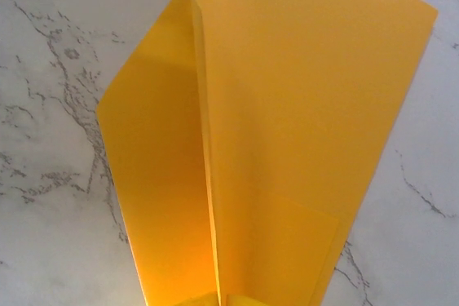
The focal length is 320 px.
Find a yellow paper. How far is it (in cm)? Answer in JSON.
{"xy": [293, 81], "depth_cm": 11.9}
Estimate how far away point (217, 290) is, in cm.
9.0
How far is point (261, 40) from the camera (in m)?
0.12
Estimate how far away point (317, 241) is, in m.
0.11
